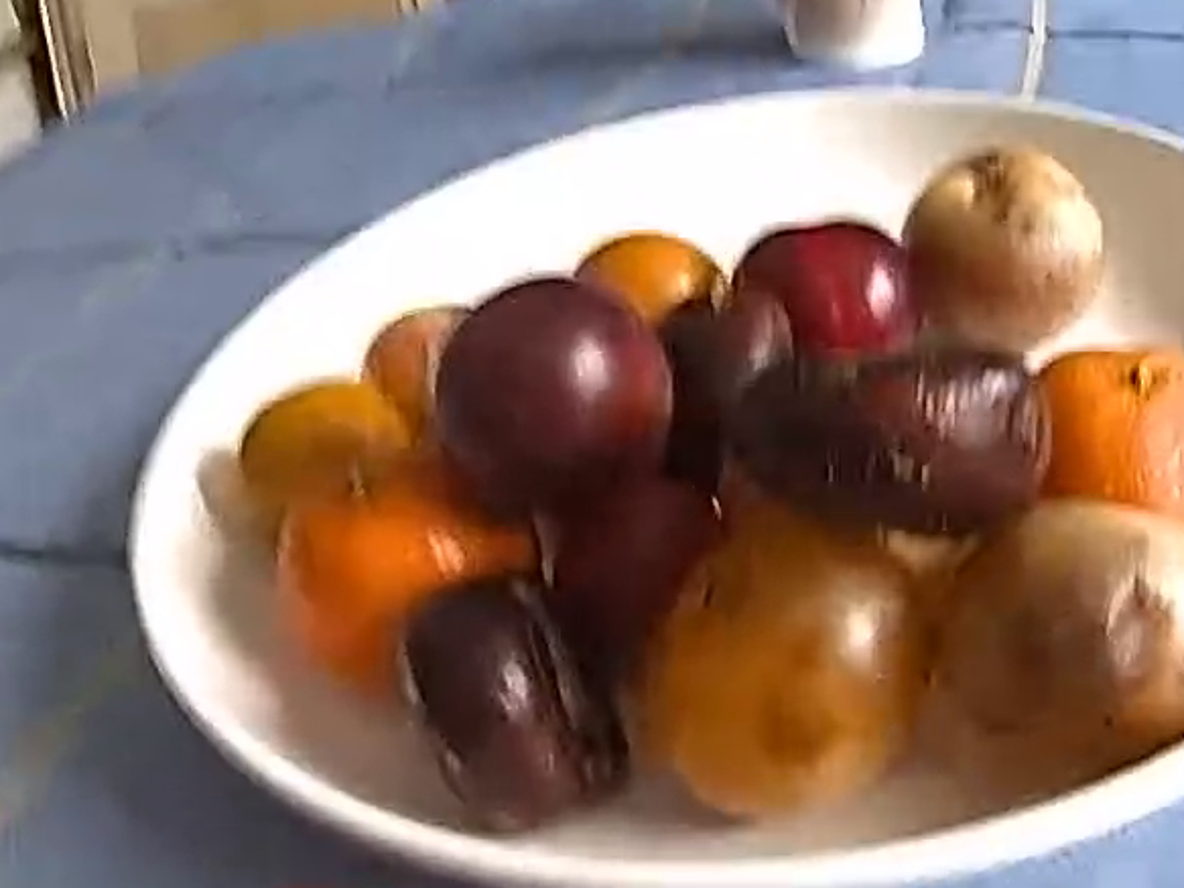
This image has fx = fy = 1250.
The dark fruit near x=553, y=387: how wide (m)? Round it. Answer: 0.04 m wide.
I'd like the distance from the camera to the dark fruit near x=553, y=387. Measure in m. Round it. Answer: Approximately 0.18 m.
